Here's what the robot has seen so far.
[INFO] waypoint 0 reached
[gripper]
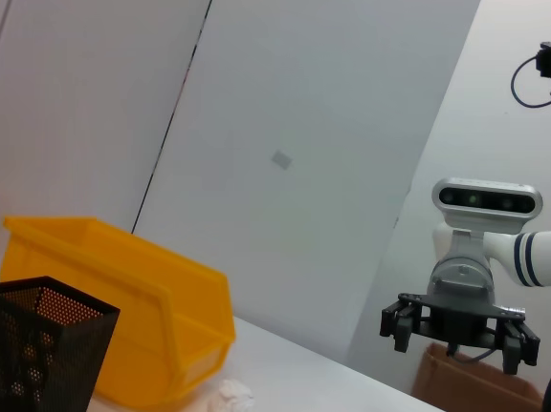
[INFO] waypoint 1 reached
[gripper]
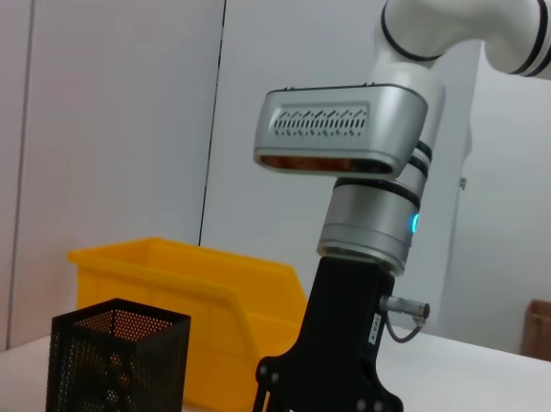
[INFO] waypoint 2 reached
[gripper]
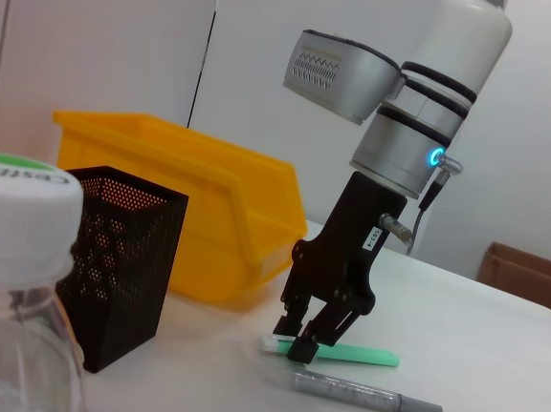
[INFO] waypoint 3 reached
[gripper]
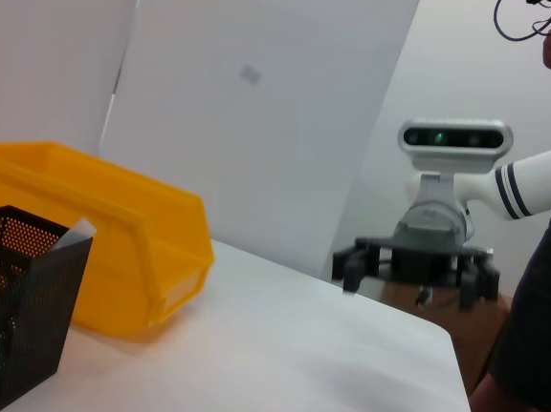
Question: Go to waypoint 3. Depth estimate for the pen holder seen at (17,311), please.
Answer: about 35.4 cm

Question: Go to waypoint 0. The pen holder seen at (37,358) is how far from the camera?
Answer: about 37.9 cm

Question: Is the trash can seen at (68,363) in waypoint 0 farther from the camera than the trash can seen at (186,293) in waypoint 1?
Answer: no

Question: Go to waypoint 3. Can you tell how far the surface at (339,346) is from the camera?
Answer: about 64.3 cm

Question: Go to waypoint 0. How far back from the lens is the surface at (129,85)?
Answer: about 79.9 cm

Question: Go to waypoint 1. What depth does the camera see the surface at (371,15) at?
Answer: about 86.3 cm

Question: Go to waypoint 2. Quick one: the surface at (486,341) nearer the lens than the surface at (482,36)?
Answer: no

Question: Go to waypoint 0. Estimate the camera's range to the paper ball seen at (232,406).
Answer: about 54.3 cm

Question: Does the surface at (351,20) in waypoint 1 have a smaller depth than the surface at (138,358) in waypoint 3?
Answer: no

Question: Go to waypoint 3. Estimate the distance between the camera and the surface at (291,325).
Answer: about 66.1 cm

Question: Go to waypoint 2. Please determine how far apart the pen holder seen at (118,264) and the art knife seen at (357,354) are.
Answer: about 21.7 cm

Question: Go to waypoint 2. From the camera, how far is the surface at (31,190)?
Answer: about 11.1 cm

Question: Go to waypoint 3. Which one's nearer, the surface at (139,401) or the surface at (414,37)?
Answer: the surface at (139,401)

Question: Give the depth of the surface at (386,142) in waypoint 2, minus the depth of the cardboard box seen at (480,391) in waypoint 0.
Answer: -187.8 cm

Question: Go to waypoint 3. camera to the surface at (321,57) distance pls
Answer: about 85.1 cm

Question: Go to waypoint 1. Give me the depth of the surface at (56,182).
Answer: about 63.3 cm

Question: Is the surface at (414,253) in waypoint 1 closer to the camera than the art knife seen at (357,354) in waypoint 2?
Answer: no

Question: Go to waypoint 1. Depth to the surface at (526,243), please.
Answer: about 241.7 cm

